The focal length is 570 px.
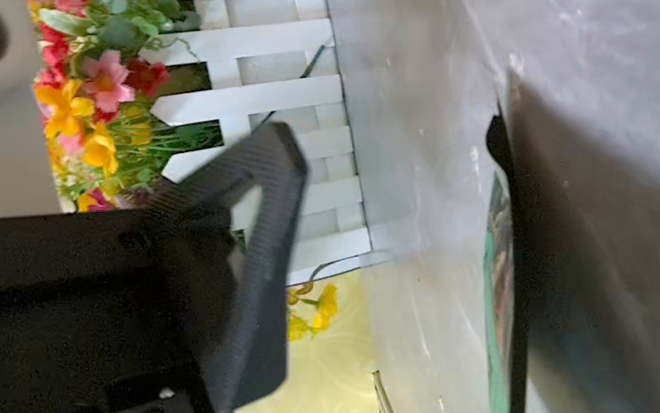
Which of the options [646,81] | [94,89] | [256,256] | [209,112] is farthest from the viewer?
[209,112]

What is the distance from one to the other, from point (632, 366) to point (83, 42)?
37.8 cm

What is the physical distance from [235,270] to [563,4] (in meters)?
0.133

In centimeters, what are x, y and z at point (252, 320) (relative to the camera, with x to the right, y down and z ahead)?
(-1.8, 2.7, 16.3)

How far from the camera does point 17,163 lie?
207mm

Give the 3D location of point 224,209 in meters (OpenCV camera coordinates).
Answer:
(-0.029, 0.000, 0.193)

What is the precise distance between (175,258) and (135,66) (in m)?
0.242

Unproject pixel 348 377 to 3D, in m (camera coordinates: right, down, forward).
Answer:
(0.027, 0.169, 0.638)

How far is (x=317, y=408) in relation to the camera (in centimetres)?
63.8

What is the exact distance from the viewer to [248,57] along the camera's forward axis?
1.372 feet

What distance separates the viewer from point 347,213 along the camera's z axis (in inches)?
17.61

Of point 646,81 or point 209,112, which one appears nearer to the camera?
point 646,81

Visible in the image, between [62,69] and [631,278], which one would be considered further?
[62,69]

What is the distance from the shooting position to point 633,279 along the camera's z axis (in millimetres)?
90

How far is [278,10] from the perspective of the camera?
42.0 cm

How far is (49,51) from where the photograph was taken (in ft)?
1.284

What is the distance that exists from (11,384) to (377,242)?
262 millimetres

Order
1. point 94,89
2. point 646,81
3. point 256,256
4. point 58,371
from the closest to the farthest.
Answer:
point 646,81
point 256,256
point 58,371
point 94,89

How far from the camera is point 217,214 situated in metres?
0.196

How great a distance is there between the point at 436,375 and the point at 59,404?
0.565ft

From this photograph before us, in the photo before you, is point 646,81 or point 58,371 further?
point 58,371

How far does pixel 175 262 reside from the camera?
0.193 metres

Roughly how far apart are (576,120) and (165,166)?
362mm
